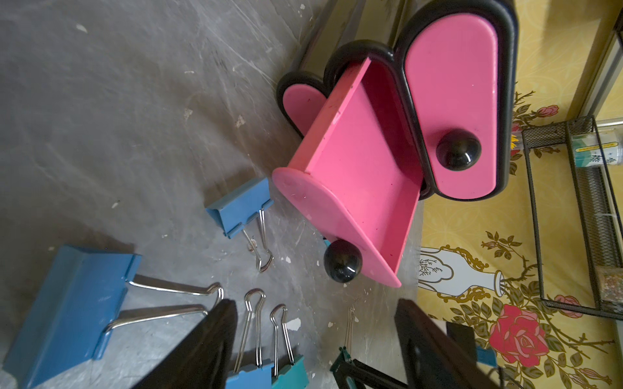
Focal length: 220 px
Distance between end-effector fingertips and the big blue clip near [72, 313], in centimetres? Tell me briefly.
About 10.9 centimetres from the big blue clip near [72, 313].
